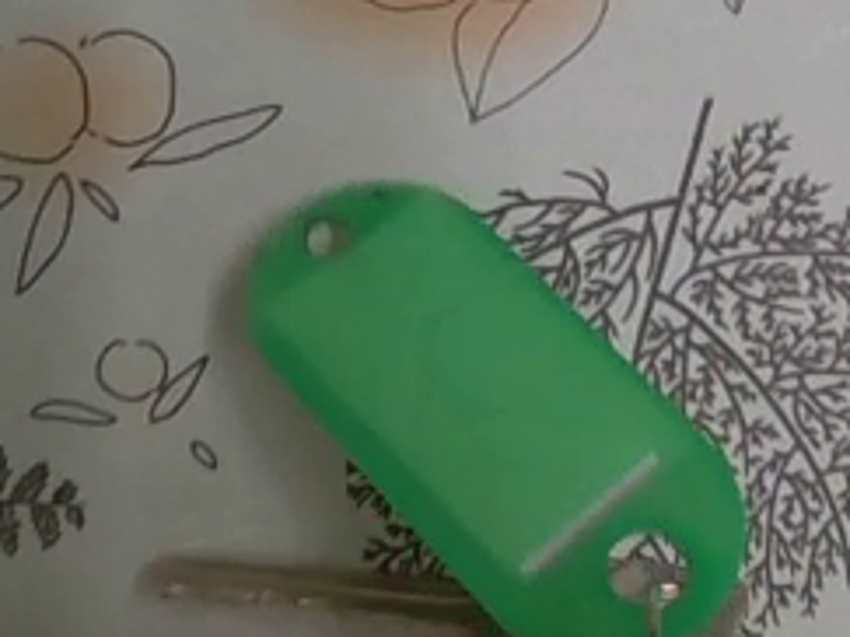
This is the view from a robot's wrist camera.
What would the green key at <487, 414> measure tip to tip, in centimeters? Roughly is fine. about 5 cm
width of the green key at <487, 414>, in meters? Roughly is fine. about 0.02 m
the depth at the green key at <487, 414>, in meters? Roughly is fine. about 0.11 m
